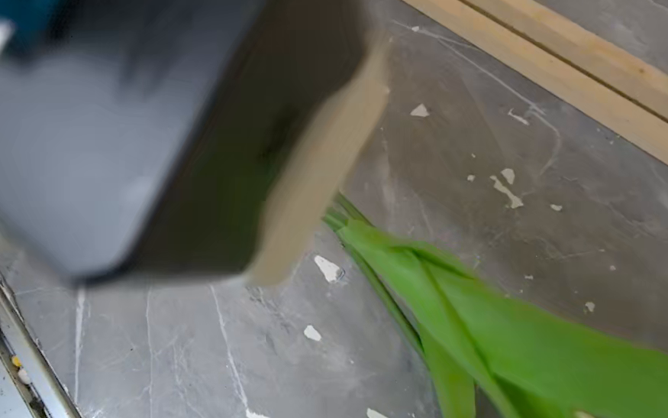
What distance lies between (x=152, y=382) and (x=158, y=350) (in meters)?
0.02

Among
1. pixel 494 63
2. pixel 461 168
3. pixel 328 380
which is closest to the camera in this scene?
pixel 328 380

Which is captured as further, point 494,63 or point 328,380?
point 494,63

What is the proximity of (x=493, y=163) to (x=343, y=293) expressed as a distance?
11.9 cm

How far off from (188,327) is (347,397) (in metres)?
0.10

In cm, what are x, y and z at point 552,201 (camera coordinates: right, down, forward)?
(12.2, -0.4, 33.3)

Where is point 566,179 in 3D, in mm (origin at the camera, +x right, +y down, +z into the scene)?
(132, -16, 339)

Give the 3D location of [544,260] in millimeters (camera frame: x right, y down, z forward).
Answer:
(113, 28, 319)

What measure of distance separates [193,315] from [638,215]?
0.26 metres

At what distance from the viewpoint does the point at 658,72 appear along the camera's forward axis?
1.030 ft

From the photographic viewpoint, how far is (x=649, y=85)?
311 mm

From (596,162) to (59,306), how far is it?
342 millimetres

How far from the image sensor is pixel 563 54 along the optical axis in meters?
0.33

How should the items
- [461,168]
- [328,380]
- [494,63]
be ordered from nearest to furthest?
1. [328,380]
2. [461,168]
3. [494,63]

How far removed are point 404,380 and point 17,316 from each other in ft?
0.81

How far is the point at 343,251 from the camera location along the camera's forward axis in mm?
322

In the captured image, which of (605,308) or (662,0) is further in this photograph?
(662,0)

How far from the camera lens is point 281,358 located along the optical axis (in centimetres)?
29.7

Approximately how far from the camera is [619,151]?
345mm

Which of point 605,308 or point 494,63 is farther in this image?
point 494,63

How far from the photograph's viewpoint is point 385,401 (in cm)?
28.8

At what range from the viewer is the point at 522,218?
1.081ft

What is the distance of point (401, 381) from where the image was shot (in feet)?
0.96
